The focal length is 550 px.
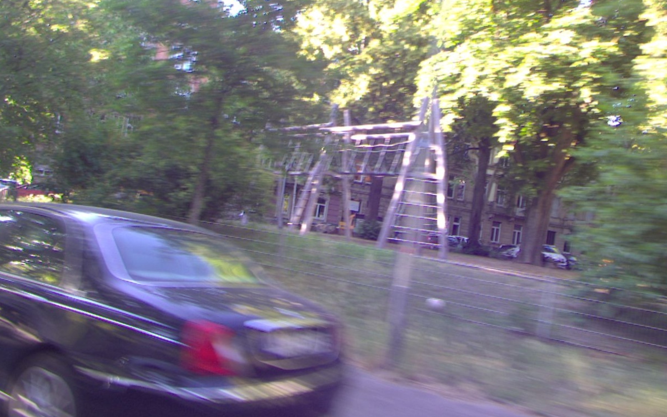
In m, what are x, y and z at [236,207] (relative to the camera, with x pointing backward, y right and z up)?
(-13.46, -2.30, 0.01)

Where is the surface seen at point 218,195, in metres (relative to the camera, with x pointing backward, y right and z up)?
(-12.35, -2.49, 0.27)

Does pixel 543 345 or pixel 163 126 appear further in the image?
pixel 163 126

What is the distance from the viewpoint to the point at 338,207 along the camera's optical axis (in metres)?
53.0

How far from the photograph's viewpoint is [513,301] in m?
9.09

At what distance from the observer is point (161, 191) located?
12966mm

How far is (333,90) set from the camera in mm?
9944

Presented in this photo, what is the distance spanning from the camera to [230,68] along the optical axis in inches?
329

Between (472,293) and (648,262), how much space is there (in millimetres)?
3005

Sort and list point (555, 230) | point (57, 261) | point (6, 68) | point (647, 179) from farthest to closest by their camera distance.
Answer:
point (555, 230), point (6, 68), point (647, 179), point (57, 261)

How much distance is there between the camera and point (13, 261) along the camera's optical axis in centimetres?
371

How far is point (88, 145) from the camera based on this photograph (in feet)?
47.9

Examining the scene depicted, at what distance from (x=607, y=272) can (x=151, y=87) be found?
780cm

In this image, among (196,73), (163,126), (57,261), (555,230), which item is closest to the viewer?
(57,261)

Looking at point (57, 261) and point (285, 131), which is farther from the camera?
point (285, 131)

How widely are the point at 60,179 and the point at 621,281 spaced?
12606mm

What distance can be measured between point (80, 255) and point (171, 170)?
9.59 meters

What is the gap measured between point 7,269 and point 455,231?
55.1 m

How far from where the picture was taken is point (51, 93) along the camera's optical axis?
40.5 feet

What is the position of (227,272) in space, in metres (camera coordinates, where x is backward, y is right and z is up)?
(-3.68, -0.69, -0.41)

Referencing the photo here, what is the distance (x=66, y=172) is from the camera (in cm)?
1434

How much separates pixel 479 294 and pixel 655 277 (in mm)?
3100

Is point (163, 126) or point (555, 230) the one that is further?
point (555, 230)
